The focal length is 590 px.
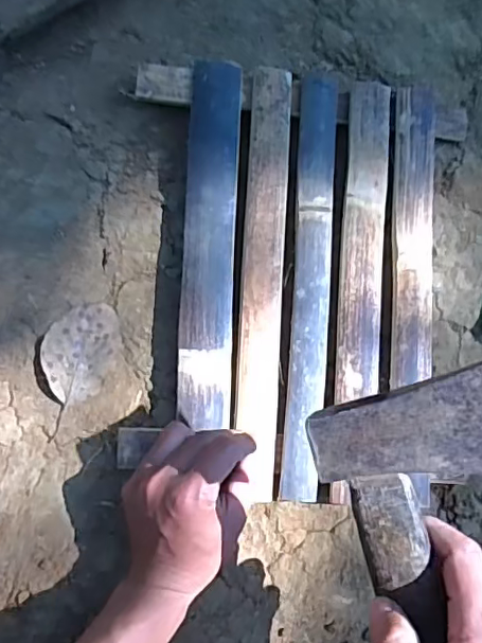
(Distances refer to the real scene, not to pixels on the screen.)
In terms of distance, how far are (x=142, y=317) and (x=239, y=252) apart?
0.316 feet

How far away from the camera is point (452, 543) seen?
308 millimetres

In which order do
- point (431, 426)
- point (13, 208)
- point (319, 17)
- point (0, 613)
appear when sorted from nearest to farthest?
point (431, 426) < point (0, 613) < point (13, 208) < point (319, 17)

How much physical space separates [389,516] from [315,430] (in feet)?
0.20

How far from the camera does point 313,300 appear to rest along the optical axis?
48.4 cm

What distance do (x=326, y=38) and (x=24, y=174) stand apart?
29.7 cm

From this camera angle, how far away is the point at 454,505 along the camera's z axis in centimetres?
49.0

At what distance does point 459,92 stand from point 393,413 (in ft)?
1.25

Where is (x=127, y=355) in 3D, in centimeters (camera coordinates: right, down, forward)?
(-9.2, 2.9, 48.9)

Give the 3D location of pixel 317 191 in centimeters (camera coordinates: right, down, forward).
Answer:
(6.4, -10.7, 50.3)

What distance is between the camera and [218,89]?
499 mm

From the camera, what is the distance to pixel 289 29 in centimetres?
56.7

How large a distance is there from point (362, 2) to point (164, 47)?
7.50 inches

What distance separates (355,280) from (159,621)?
295 mm

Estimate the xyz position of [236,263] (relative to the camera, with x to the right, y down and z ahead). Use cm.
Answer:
(-0.3, -4.6, 48.7)

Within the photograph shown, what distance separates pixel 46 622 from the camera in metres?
0.43

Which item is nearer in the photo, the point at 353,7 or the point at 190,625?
the point at 190,625

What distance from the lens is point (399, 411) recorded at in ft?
1.00

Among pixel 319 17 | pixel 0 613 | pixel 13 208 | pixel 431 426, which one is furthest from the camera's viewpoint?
pixel 319 17

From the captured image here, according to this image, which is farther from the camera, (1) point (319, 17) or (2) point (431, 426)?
(1) point (319, 17)

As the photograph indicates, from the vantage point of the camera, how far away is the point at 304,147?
50.8 centimetres

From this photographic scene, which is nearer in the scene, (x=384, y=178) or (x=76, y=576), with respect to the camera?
(x=76, y=576)

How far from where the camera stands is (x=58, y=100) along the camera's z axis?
52.9 cm
